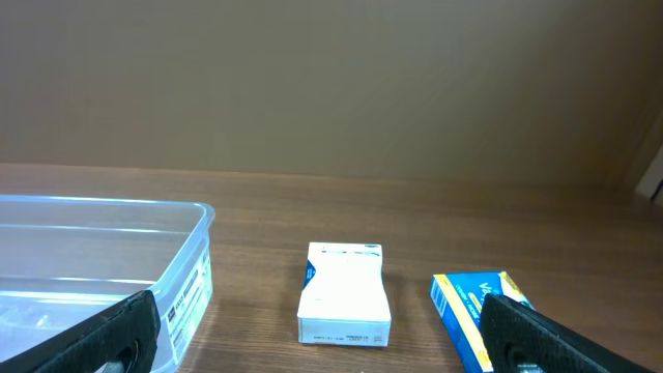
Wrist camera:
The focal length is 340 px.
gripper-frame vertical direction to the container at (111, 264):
Down
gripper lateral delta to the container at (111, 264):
Left by 254 mm
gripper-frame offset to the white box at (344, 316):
Right by 13 mm / down by 147 mm / forward by 140 mm
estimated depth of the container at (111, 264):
388 mm
